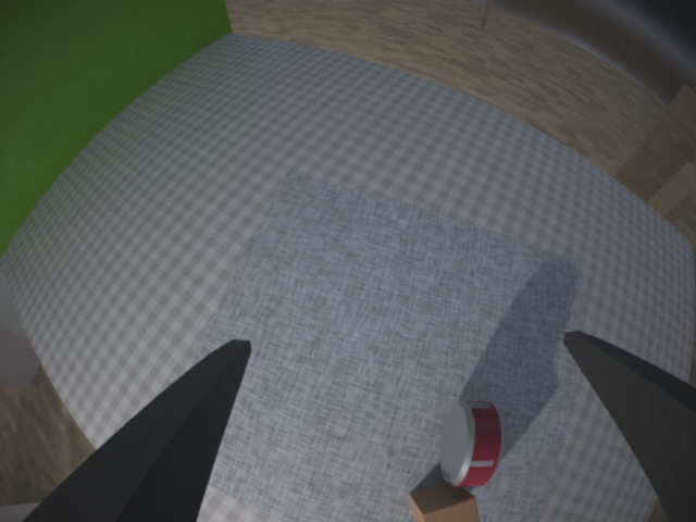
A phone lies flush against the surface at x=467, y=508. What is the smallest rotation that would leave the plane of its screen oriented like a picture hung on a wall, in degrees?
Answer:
~90°
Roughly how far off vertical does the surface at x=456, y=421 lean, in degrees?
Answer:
~0°
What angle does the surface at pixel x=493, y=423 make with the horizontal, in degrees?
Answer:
~32°
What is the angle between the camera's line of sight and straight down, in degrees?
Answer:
~25°
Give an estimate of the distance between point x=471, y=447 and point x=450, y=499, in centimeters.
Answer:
~6 centimeters
